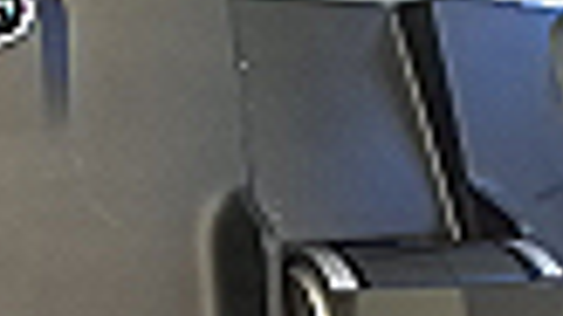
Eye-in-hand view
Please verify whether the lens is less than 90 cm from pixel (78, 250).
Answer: Yes
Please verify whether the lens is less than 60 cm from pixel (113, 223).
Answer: Yes
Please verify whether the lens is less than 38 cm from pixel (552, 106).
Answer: No
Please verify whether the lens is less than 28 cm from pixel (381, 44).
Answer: No
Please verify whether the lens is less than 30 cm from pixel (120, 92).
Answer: No
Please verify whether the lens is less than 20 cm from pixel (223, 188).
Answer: No
